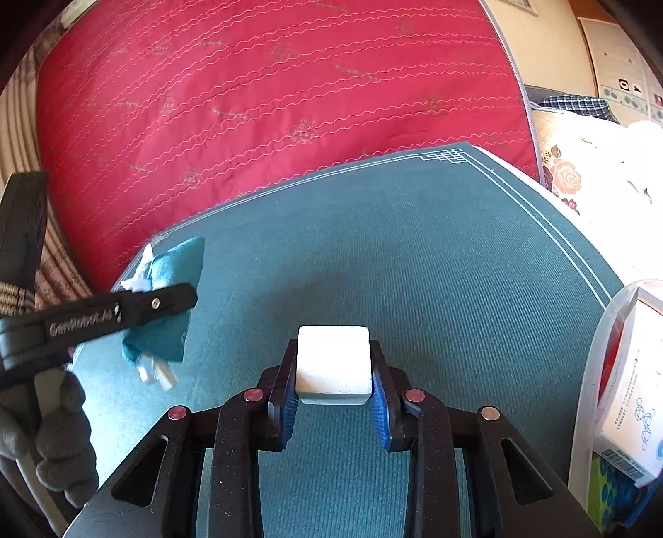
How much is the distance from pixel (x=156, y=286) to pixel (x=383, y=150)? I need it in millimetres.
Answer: 537 mm.
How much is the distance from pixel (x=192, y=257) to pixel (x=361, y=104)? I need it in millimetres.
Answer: 518 mm.
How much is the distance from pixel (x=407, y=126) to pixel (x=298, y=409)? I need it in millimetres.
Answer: 589 mm.
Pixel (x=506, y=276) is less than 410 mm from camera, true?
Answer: Yes.
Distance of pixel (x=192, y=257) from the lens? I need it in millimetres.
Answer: 173 mm.
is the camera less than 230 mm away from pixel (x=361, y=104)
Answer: No.
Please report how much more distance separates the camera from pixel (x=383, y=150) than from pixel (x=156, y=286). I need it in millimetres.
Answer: 370 mm.
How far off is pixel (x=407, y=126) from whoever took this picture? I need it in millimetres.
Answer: 492 mm.
